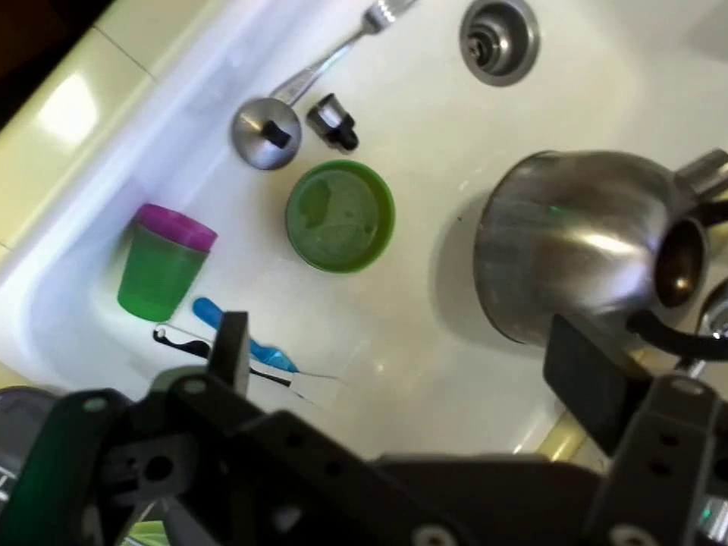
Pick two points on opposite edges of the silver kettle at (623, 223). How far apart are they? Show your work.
Real span ≈ 15.4 cm
Opposite edges: (623, 153), (623, 342)
Span in pixels = 342 - 153 = 189 px
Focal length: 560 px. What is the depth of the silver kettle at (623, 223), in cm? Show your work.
Depth = focal length × real span / span in pixels = 560 × 15.4 / 189 = 45.6 cm
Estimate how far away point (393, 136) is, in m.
0.640
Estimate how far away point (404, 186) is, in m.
0.649
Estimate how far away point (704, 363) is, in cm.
39.6
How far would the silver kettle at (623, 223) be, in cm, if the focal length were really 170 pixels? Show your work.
Depth = focal length × real span / span in pixels = 170 × 15.4 / 189 = 13.9 cm
